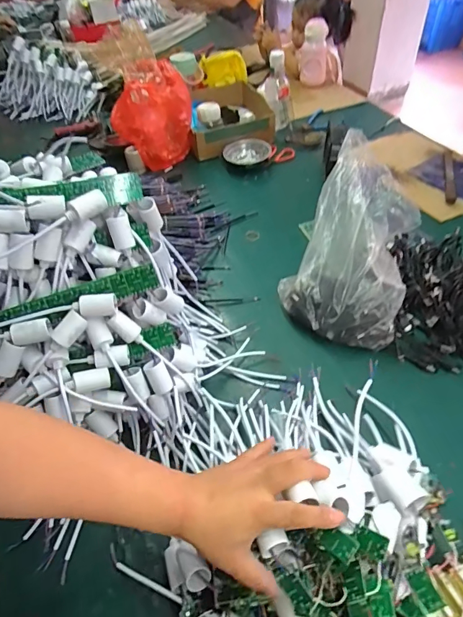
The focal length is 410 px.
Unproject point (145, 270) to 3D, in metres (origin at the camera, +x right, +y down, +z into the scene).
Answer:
(-0.115, -0.051, 0.542)

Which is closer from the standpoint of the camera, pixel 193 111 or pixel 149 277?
pixel 149 277

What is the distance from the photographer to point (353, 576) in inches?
14.93

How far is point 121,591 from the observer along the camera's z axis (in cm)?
49.3

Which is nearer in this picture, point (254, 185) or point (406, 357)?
point (406, 357)

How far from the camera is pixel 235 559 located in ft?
1.24

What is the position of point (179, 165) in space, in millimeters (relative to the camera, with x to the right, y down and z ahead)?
(-152, -415, 1177)

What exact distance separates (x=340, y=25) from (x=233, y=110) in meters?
0.68

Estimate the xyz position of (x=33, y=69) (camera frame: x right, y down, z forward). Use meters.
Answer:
(-0.807, -0.974, 1.655)

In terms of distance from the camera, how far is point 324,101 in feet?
4.92

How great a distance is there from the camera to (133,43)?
4.712ft

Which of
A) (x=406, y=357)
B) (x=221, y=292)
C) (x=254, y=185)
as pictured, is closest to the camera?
(x=406, y=357)

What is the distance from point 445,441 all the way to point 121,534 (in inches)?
18.27

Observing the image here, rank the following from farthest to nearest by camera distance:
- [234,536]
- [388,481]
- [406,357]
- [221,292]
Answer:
[221,292], [406,357], [388,481], [234,536]

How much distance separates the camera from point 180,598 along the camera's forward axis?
45.9cm

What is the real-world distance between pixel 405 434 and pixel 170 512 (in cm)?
34.0

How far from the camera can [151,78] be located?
1.11 m

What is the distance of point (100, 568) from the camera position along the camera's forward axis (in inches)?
20.05

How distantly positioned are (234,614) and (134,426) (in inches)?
11.14

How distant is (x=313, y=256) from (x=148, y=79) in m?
0.75

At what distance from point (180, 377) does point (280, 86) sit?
0.99 metres

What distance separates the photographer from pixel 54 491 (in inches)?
13.62

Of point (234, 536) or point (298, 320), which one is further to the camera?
point (298, 320)
